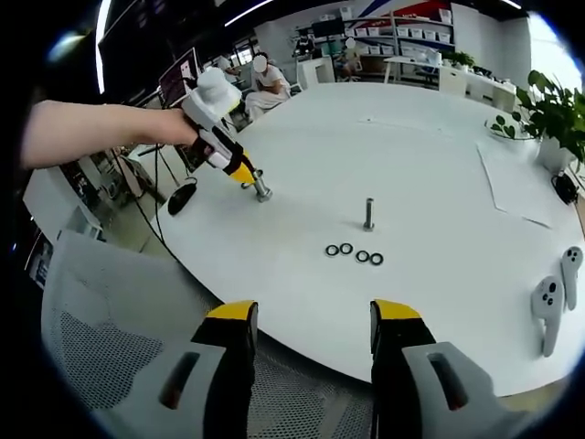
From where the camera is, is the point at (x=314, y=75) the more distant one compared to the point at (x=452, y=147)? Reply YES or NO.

YES

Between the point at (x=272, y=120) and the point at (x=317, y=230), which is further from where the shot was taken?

the point at (x=272, y=120)

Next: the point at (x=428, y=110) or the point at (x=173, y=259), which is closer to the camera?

the point at (x=173, y=259)

